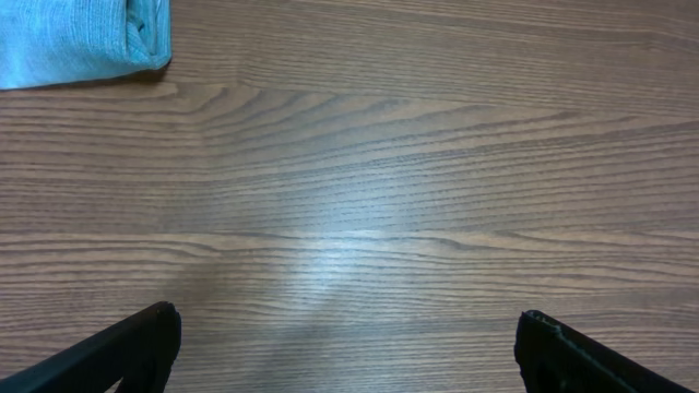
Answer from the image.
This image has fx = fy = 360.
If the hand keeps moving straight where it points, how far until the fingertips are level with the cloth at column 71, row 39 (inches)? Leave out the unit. 7.2
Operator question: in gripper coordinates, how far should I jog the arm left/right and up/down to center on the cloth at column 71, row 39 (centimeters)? 18.4 left / 6.4 up
